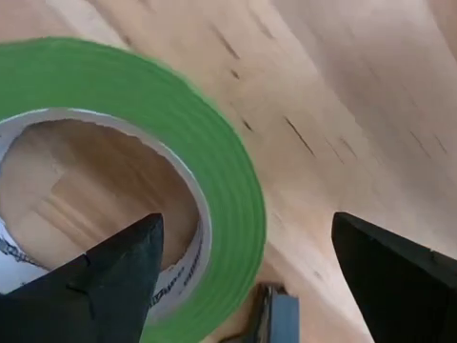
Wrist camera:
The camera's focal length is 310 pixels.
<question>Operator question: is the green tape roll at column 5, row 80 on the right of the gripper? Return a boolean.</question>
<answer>false</answer>
